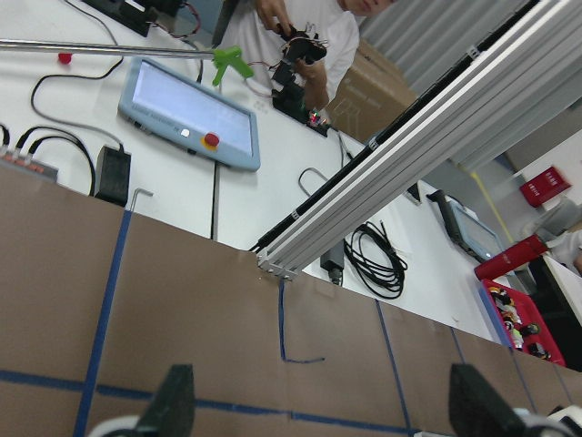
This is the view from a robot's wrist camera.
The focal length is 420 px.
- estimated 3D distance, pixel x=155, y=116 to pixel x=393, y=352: 61.1 cm.
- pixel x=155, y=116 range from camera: 78.0 cm.
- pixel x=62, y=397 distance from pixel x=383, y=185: 41.2 cm.
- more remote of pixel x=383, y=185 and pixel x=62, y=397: Pixel x=383, y=185.
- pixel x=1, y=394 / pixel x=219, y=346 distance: 23.4 cm.
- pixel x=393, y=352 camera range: 75.5 cm.
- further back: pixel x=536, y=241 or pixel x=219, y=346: Pixel x=536, y=241.
